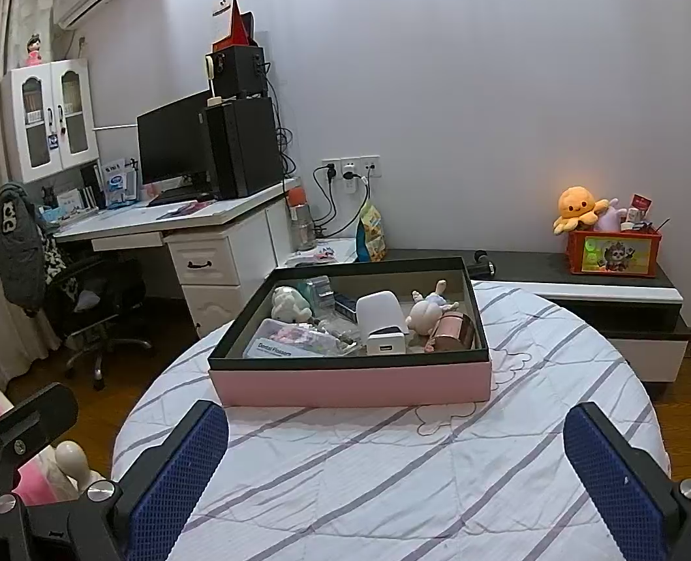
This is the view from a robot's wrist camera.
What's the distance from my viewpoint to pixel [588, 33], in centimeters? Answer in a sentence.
The range from the camera to pixel [588, 33] is 103.8 cm.

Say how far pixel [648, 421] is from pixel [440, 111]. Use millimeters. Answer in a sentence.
The actual distance between pixel [648, 421] and pixel [440, 111] is close to 1345 mm.

